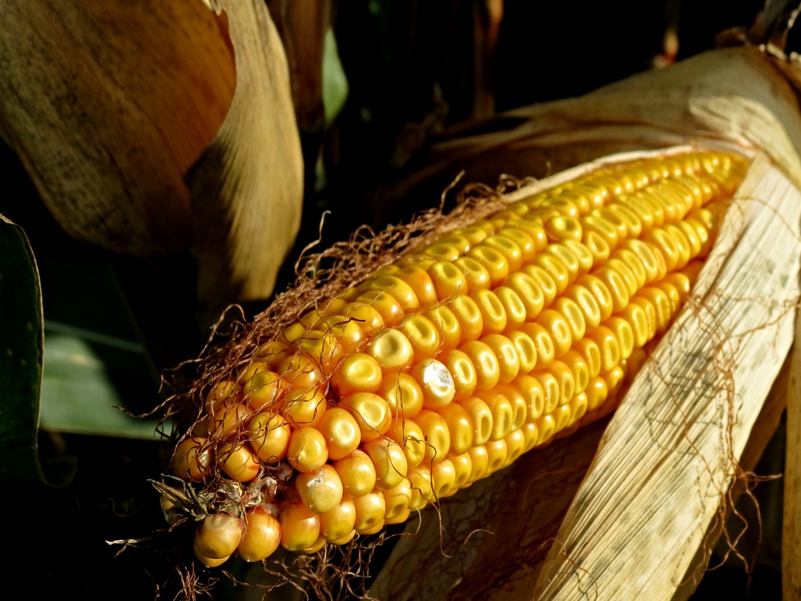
| deeper object, the corn cob vs the papery husk seen at (637, 124) | The papery husk. |
| the point at (760, 234) vs the point at (363, 131) closest | The point at (760, 234). |
| nearer the camera, the point at (90, 346) or the point at (26, 25) | The point at (26, 25). |
| the corn cob seen at (457, 357) → the point at (363, 131) length | 166 mm. |
